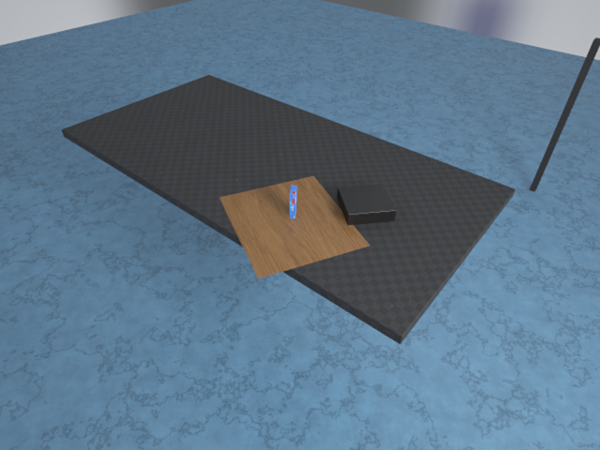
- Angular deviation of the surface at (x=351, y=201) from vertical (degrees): 90 degrees
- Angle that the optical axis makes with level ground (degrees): 40 degrees
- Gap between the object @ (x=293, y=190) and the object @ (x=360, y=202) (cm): 11.9 centimeters
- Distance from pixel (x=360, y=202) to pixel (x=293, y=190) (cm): 17.8 centimeters
